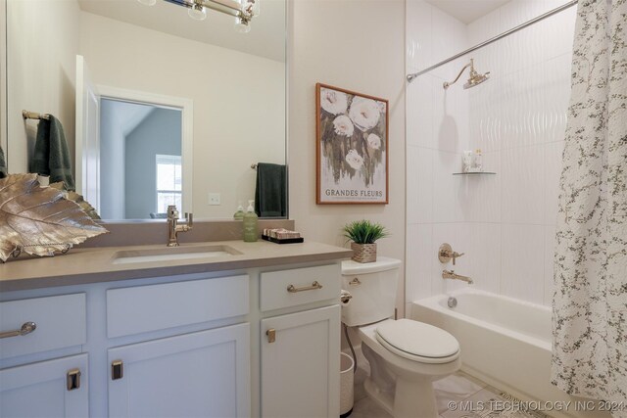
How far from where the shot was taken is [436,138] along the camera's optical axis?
222 centimetres

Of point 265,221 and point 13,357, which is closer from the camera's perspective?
point 13,357

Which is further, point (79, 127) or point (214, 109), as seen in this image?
point (214, 109)

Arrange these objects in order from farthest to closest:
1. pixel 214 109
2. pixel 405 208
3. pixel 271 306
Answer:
pixel 405 208
pixel 214 109
pixel 271 306

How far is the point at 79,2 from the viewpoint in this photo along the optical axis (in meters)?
1.20

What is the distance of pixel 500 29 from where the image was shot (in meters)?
2.25

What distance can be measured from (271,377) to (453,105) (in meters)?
2.30

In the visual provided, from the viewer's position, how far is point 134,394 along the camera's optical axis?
81 centimetres

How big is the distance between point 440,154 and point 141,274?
2.13m

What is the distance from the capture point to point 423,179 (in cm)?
215

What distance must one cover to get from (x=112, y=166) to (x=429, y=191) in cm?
195

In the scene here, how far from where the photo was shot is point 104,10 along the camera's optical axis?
4.05 ft

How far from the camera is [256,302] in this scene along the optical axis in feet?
3.20

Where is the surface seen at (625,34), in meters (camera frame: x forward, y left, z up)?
(1.08, -1.15, 0.64)

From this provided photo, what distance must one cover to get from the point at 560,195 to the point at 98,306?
1.76 metres

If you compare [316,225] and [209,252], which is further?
[316,225]

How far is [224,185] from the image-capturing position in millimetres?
1490

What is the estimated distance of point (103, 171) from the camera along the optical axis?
49.2 inches

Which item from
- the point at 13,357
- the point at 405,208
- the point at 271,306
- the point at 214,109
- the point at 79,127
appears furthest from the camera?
the point at 405,208

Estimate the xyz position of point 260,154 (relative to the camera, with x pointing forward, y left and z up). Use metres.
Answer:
(1.57, 0.29, 0.29)

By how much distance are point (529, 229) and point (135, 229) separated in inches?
95.5

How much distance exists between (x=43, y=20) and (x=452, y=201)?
2.54 metres

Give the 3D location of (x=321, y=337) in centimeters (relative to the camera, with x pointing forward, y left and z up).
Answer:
(110, -3, -48)
